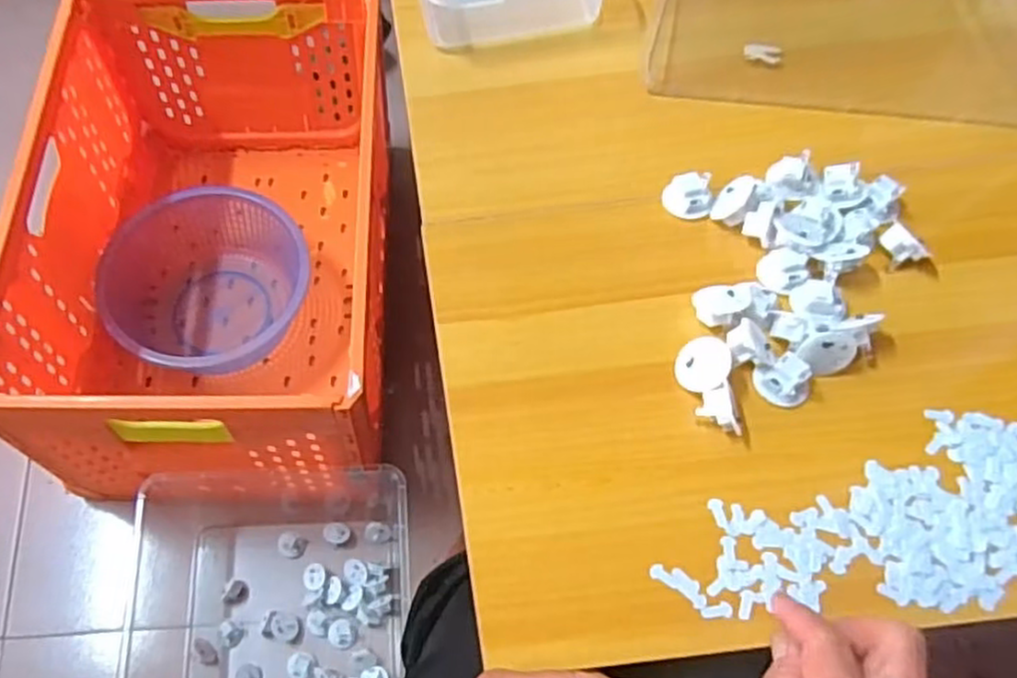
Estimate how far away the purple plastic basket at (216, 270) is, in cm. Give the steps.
Endpoints: (94, 281), (310, 281)
True size ≈ 30.5 cm
Size in pixels = 310 - 94 = 216 px
Focal length ≈ 730 px
Depth = focal length × true size / size in pixels = 730 × 30.5 / 216 = 103.1 cm
